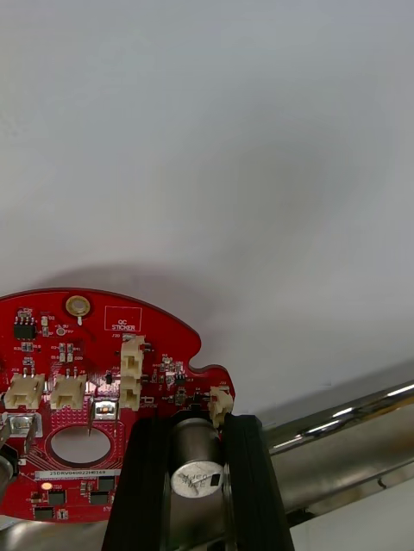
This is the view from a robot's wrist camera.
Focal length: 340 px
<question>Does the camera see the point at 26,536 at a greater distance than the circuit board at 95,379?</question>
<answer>Yep.</answer>
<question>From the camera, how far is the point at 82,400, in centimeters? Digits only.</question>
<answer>10.5</answer>
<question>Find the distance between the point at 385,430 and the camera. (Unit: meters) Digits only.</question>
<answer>0.149</answer>
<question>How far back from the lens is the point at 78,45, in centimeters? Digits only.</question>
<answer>8.9</answer>
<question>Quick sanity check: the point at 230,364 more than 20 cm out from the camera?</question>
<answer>Nope.</answer>
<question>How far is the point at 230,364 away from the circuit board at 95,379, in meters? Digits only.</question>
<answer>0.054</answer>
